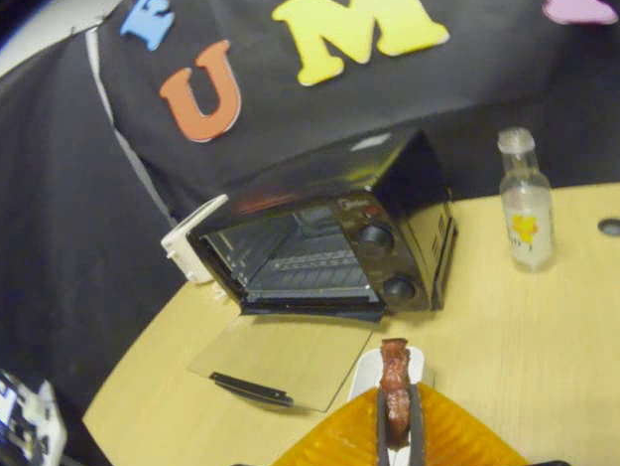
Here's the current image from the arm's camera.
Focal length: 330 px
[request] Which is the more distant of the oven at (325, 242) and the small white dish at (362, 379)? Tell me briefly.
[reply] The oven sits farther back.
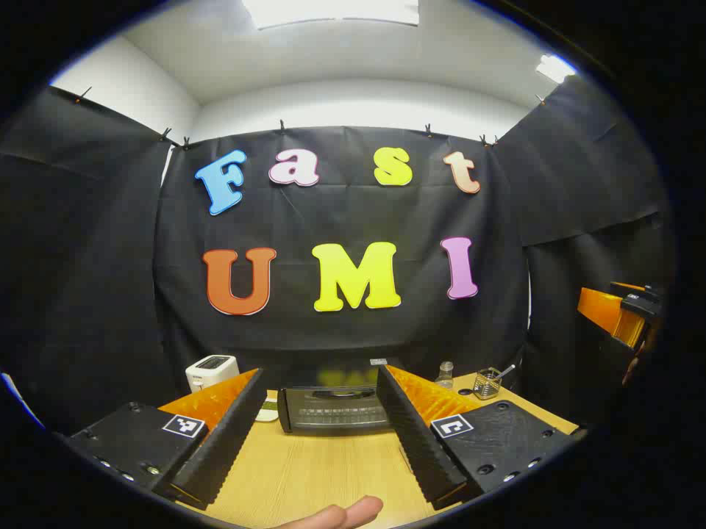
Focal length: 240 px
[request] Which is the more distant of the spot at (482, 189) and the spot at (347, 436)? Tell me briefly.
[reply] The spot at (482, 189) sits farther back.
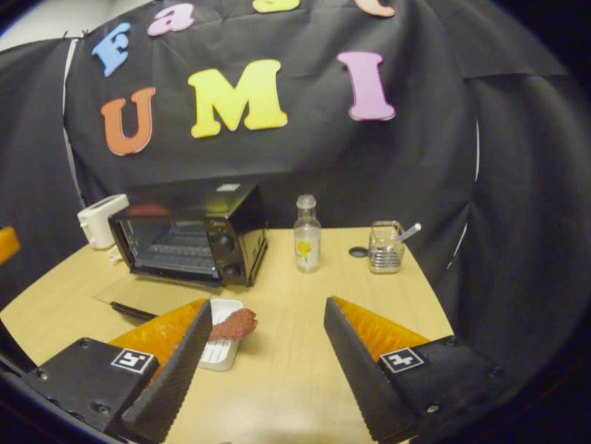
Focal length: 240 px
[request] Which is the more distant of the worktop at (300, 351) and the spot at (438, 218)? Tell me briefly.
[reply] The spot at (438, 218) sits farther back.
